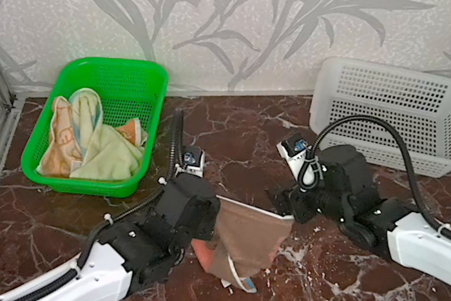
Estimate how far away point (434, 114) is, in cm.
117.7
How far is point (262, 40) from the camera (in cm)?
116.2
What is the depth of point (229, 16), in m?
1.110
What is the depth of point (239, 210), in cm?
83.1
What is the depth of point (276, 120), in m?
1.193
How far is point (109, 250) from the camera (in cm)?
56.7
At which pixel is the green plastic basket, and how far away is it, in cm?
(134, 89), 115.4 cm
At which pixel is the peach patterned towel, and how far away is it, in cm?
(63, 155), 103.3 cm
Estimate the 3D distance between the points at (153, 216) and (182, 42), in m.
0.631
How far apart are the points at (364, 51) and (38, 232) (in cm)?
87.9
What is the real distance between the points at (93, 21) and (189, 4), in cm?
23.0
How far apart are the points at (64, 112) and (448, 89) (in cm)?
90.6
